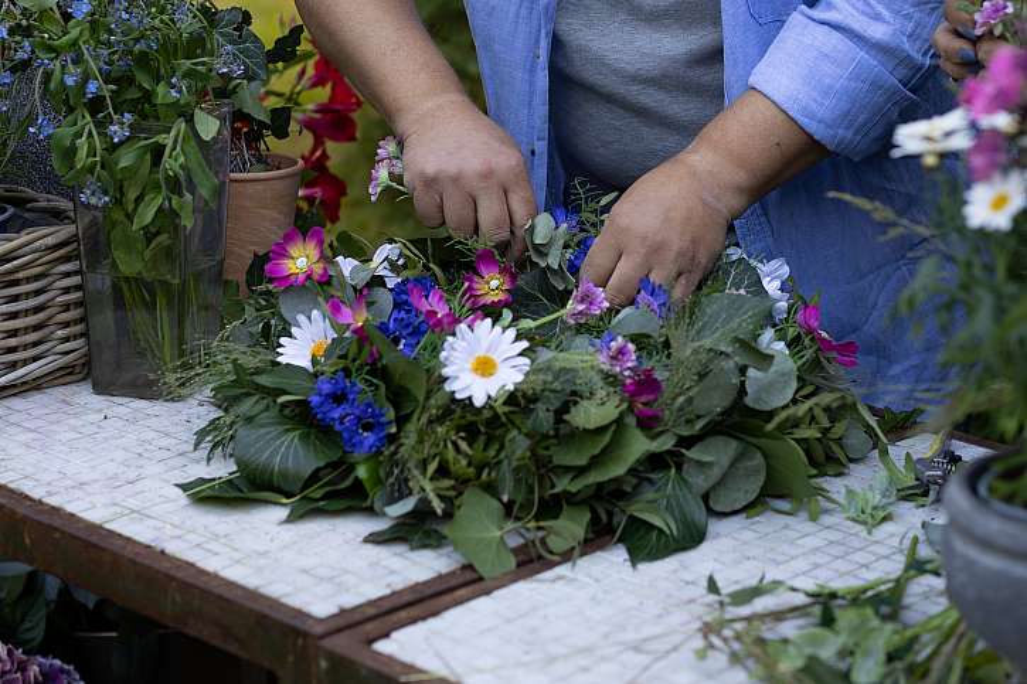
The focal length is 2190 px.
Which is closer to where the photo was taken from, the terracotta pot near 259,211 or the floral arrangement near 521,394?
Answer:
floral arrangement
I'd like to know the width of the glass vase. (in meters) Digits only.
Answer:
0.12
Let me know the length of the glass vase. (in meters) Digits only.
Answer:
0.24
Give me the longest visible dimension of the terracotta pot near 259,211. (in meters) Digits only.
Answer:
0.12
